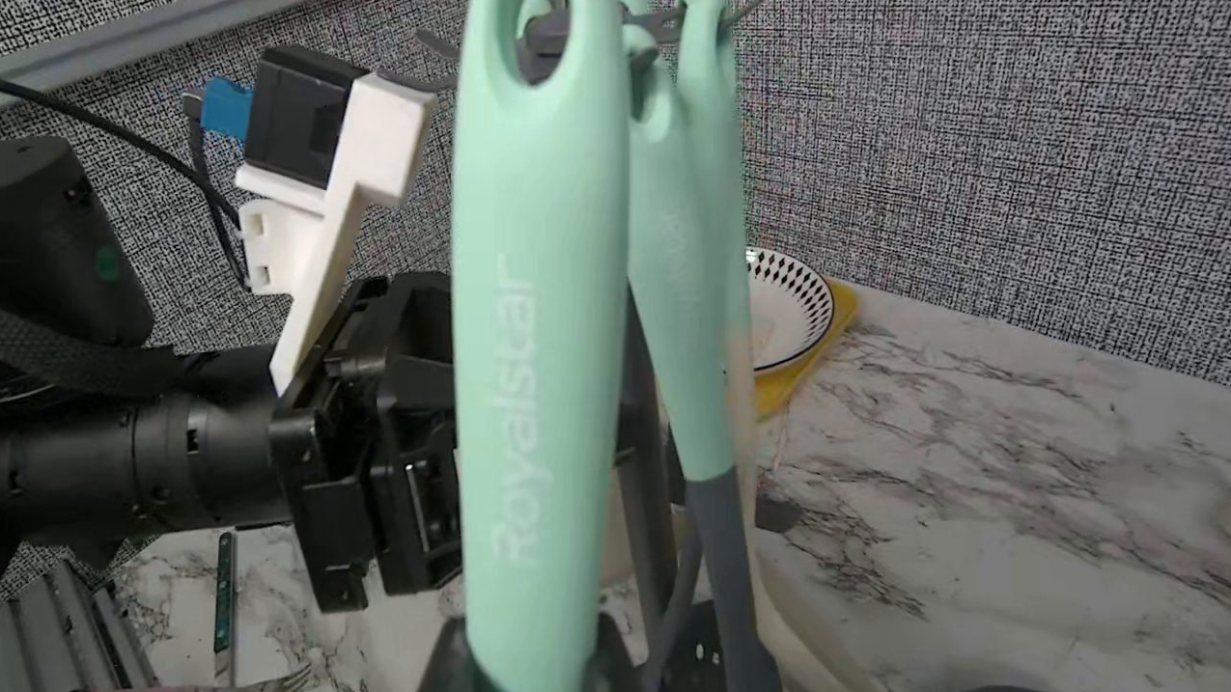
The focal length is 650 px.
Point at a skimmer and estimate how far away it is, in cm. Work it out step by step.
Pixel: (535, 328)
Edge pixels: (455, 383), (620, 383)
Apparent size = 620 − 455 = 165 px
Physical size ≈ 1.7 cm
Depth = focal length × physical size / apparent size = 650 × 1.7 / 165 = 6.7 cm
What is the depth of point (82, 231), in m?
0.183
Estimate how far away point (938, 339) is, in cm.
63.6
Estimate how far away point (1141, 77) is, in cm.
50.2
